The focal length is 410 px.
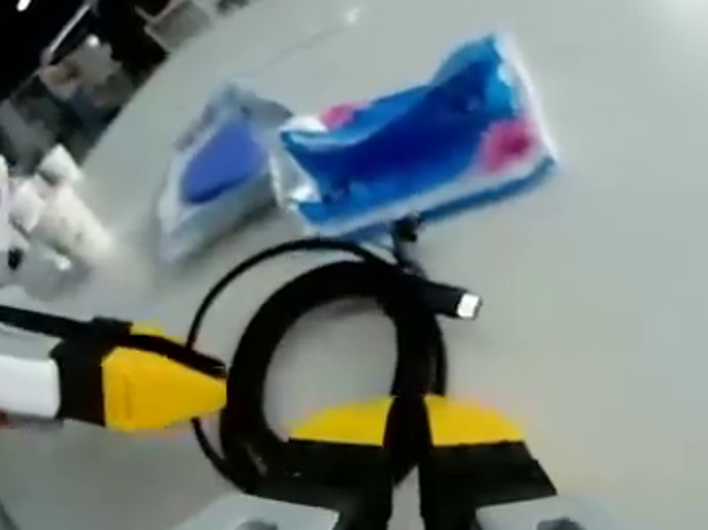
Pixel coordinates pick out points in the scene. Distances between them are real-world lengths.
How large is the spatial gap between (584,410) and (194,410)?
0.434 ft

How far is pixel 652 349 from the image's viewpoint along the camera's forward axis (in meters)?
0.104

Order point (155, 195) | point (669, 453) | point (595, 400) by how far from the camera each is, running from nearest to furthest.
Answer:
point (669, 453) → point (595, 400) → point (155, 195)

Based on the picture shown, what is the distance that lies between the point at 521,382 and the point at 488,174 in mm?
94

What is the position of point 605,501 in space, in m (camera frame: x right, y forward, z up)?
(0.069, 0.089, -0.072)

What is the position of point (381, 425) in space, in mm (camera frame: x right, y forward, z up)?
(6, 94, -39)

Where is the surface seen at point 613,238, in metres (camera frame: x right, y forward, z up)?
(0.095, 0.131, 0.008)

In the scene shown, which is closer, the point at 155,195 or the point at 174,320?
the point at 174,320

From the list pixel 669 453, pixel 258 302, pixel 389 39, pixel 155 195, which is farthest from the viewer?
pixel 155 195

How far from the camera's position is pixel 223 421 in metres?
0.164

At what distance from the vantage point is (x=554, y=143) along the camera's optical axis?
170 mm

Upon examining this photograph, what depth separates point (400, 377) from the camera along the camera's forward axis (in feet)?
0.461

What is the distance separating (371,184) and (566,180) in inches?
3.84

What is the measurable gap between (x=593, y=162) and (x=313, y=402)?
0.156 metres

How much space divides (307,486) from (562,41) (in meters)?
0.268

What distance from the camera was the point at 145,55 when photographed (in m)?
2.698

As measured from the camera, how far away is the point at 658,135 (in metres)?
0.140

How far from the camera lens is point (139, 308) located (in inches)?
10.75

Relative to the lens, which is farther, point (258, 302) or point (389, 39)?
point (389, 39)

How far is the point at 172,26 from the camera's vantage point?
226.8 cm

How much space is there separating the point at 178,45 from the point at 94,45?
167.8 cm

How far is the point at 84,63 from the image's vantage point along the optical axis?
123.32 inches
